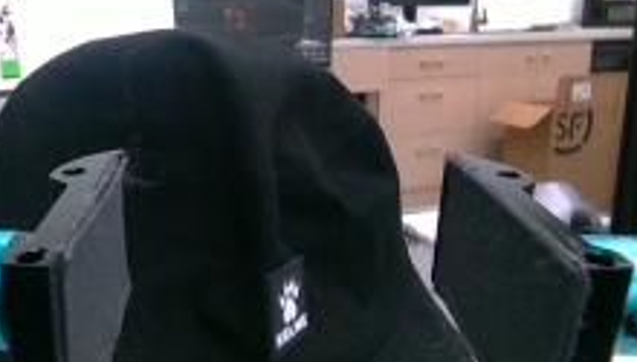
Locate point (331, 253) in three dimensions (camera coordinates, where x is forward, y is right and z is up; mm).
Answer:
(268, 4, -30)

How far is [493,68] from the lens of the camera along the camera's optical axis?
3247 millimetres

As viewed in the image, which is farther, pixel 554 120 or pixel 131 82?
pixel 554 120

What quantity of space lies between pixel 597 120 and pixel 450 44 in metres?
0.73

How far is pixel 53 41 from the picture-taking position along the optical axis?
155.1 cm

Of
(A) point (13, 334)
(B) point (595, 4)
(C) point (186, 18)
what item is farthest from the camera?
(B) point (595, 4)

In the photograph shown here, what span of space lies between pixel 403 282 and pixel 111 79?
16.6 cm

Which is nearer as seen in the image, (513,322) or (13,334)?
(13,334)

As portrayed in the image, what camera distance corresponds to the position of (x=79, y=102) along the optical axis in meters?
0.25

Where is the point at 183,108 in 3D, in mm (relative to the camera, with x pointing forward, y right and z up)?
(237, -52, 28)

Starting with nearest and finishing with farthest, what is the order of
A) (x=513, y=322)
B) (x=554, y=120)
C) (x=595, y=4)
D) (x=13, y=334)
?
(x=13, y=334) → (x=513, y=322) → (x=554, y=120) → (x=595, y=4)

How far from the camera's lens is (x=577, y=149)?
3039 millimetres

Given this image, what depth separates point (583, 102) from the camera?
3.01 meters

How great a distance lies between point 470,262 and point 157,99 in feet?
0.55

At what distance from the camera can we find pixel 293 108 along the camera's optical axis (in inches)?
10.37

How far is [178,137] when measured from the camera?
9.32 inches

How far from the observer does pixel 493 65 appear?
3.24 meters

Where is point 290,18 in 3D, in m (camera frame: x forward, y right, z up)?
(1.999, -0.094, 0.515)

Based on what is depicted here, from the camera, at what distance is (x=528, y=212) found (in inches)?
3.45

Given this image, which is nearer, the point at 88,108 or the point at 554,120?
the point at 88,108

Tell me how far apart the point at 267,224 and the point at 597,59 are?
365.0cm

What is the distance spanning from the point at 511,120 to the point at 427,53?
50.0 centimetres

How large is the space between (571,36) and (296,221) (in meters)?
3.48
